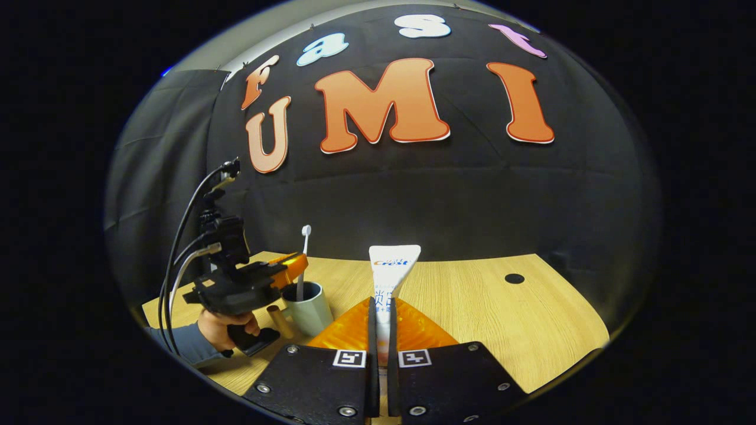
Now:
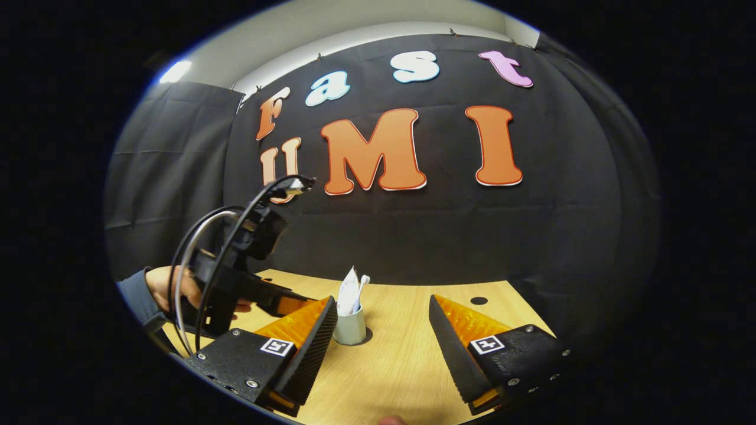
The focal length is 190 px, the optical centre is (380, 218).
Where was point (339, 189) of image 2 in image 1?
[338, 146]
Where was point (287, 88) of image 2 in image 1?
[276, 56]
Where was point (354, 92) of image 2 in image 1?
[353, 47]
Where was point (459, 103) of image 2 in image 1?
[477, 57]
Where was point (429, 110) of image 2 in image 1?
[445, 61]
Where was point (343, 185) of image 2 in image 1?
[344, 140]
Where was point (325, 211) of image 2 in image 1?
[321, 174]
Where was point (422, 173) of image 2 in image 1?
[443, 123]
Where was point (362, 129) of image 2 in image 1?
[366, 79]
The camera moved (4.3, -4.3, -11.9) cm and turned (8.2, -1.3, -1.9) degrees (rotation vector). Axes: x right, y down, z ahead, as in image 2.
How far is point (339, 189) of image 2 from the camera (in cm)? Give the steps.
Same point in image 1: (338, 146)
Lens distortion: too large to triangulate
Depth ≈ 62.1 cm
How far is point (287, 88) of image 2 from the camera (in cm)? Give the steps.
Same point in image 1: (276, 56)
Lens distortion: too large to triangulate
Depth ≈ 68.1 cm
